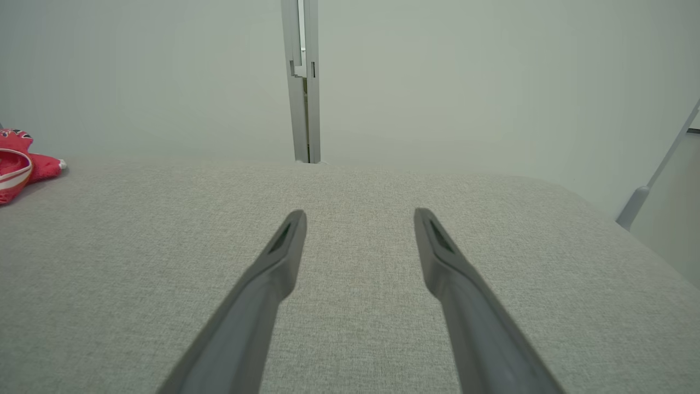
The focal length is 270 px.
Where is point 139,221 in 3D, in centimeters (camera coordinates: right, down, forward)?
(-23.5, 2.8, 29.7)

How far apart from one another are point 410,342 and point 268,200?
22.8 centimetres

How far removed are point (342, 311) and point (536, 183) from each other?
0.41 m

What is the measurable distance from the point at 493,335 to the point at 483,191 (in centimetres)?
37.7

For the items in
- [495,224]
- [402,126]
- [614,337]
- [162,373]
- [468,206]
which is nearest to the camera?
[162,373]

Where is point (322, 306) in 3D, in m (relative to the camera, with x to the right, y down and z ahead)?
(-0.022, 0.089, 0.218)

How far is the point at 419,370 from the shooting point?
0.18m

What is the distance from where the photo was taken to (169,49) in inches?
25.94

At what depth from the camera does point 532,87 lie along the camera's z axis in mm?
641

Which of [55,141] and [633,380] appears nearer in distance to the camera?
[633,380]

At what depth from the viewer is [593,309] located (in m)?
0.23

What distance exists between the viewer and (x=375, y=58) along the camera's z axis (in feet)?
2.09

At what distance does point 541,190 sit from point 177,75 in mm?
852

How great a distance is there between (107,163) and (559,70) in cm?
94.7

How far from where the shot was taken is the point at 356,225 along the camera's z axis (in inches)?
12.05

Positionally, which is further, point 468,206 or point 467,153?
point 467,153

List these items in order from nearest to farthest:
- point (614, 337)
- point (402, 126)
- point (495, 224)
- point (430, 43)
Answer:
point (614, 337)
point (495, 224)
point (430, 43)
point (402, 126)

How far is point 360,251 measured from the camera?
0.27 metres

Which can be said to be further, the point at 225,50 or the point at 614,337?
the point at 225,50

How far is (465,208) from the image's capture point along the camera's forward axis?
35.3 centimetres

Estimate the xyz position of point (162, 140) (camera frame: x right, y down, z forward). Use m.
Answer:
(-0.553, -0.164, 0.785)

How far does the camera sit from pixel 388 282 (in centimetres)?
24.0

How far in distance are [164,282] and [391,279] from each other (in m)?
0.20
